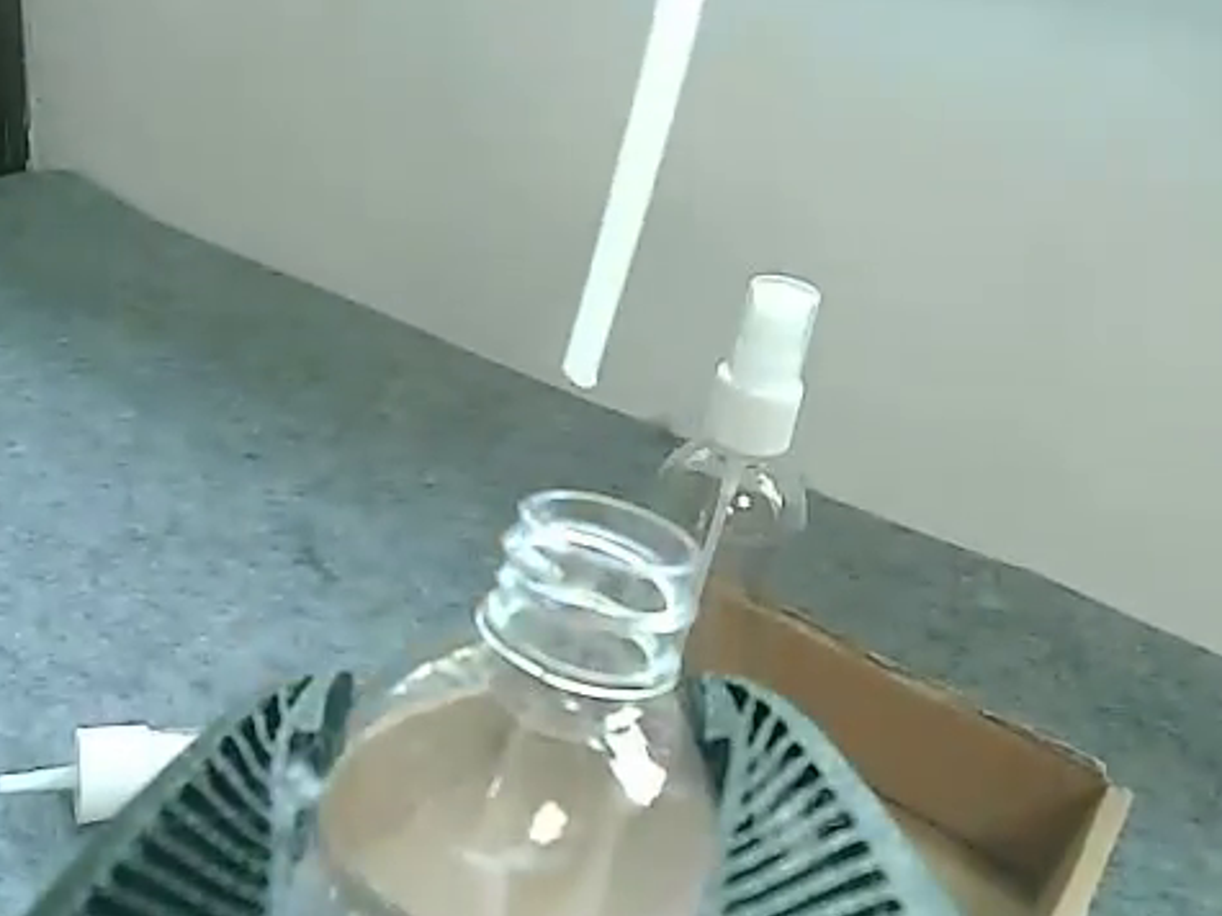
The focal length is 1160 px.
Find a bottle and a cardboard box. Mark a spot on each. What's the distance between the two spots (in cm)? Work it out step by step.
Bottle: pixel (505, 886), depth ≈ 10.6 cm
Cardboard box: pixel (1012, 814), depth ≈ 31.0 cm
Offset across the image ≈ 13.7 cm
Depth offset = 31.0 - 10.6 = 20.4 cm
Distance = sqrt(offset across the image^2 + depth offset^2) = sqrt(13.7^2 + 20.4^2) = 24.6 cm
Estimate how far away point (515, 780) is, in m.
0.109
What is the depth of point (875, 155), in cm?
44.1
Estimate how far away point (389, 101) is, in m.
0.559
